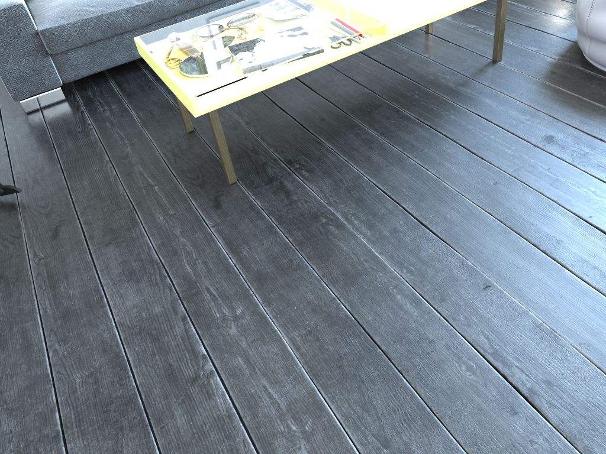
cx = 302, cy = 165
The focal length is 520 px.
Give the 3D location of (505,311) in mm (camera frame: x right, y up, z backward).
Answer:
(483, -349, -1241)

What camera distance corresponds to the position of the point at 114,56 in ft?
8.19

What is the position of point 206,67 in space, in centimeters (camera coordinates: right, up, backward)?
(-204, 206, -1101)

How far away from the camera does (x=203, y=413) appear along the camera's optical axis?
115cm

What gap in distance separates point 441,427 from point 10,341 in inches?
43.6

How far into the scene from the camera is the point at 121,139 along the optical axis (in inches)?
83.7

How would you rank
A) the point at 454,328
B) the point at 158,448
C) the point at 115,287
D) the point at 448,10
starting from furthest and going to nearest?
the point at 448,10
the point at 115,287
the point at 454,328
the point at 158,448

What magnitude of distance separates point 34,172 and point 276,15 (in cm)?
967

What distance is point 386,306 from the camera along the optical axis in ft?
4.26

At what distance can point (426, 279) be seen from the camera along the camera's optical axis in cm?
135

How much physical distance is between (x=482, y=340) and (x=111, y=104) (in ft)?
6.18

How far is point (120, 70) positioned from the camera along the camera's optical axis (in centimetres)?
268

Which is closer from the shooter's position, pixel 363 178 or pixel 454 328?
pixel 454 328

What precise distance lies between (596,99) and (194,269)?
1.53 meters

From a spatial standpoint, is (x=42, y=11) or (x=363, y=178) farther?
(x=42, y=11)

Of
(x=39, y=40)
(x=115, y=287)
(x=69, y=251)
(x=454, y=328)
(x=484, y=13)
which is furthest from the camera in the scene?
(x=484, y=13)

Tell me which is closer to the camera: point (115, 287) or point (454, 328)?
point (454, 328)

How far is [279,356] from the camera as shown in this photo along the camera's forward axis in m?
1.23

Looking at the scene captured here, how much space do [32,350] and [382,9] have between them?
33.5 feet

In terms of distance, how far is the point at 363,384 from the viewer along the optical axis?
1.15 meters

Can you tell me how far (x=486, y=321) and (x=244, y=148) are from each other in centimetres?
106

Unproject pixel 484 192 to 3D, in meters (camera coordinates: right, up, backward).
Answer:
(0.55, -0.08, -1.58)

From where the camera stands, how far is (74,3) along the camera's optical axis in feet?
7.88
